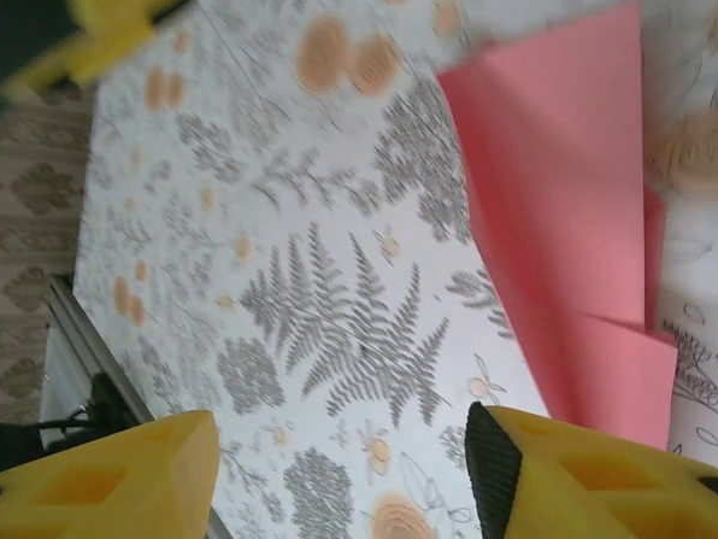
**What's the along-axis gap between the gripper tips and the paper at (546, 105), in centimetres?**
Around 10.8 centimetres forward.

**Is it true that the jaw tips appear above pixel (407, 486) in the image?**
Yes.

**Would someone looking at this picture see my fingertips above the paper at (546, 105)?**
No.

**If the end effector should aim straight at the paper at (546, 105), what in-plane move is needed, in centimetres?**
It needs 7.6 centimetres to the right and 4.7 centimetres up.

